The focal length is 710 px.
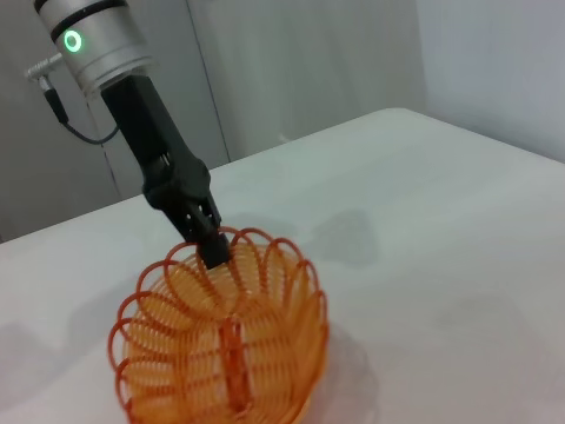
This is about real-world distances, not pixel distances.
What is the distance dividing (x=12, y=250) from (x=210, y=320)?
0.376 metres

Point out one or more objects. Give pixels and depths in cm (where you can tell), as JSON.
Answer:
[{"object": "basket", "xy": [221, 364]}, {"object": "grey wall", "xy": [308, 10], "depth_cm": 120.4}]

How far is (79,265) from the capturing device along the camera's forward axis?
0.702 m

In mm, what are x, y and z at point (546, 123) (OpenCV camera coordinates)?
(266, -90, 720)

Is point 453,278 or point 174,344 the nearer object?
point 174,344

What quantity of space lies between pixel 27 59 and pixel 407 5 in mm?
1389

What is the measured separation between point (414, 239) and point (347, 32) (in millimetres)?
553

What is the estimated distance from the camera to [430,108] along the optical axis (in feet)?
3.018

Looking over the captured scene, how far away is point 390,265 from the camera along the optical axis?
0.599m

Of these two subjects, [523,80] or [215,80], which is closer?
[523,80]

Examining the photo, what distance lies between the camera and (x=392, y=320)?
1.742ft

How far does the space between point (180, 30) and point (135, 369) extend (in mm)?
1735

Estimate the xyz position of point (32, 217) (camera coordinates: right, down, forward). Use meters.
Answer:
(-0.761, 0.016, 2.182)

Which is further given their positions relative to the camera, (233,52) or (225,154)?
(225,154)

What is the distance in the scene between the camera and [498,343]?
488 millimetres

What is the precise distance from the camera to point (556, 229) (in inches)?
23.73

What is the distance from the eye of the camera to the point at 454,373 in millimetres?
470

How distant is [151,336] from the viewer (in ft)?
1.533
